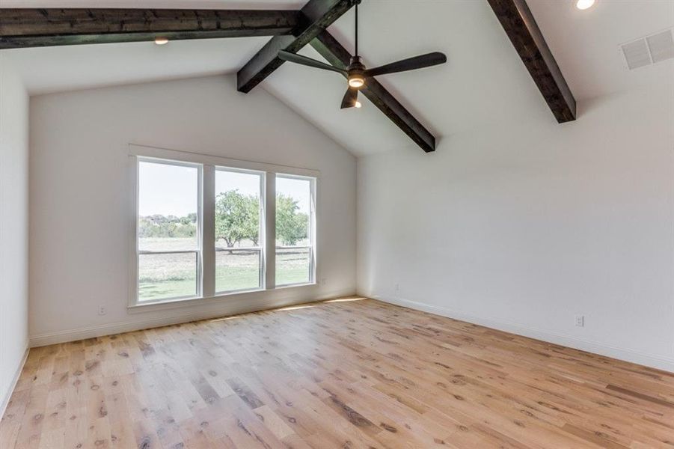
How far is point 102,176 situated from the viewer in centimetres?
411

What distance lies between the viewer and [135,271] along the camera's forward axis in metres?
4.33

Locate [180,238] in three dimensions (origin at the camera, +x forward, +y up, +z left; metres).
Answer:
(4.77, -0.20, 2.26)

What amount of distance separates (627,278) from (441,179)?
259 cm

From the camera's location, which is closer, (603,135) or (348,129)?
(603,135)

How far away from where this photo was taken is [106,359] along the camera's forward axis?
133 inches

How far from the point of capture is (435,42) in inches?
144

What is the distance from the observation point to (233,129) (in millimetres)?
5191

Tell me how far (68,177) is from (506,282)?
5.64 m

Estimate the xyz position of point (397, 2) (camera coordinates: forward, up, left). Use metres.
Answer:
(3.36, 2.26, -0.62)

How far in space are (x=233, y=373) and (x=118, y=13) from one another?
10.7ft

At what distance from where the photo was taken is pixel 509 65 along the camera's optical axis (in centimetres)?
362

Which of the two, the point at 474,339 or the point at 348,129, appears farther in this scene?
the point at 348,129

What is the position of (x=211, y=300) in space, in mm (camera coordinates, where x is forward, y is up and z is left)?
(4934, -1138, 1884)

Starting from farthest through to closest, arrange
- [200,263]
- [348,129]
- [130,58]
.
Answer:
[348,129] → [200,263] → [130,58]

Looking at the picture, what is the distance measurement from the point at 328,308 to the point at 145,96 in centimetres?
411

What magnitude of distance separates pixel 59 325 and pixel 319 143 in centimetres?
462

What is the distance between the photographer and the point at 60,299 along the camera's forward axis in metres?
3.86

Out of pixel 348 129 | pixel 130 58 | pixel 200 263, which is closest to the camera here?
pixel 130 58

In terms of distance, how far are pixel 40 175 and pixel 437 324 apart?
17.4 feet

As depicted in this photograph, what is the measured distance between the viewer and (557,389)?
2811 millimetres

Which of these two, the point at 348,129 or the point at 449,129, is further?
the point at 348,129

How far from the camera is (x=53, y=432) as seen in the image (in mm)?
2191
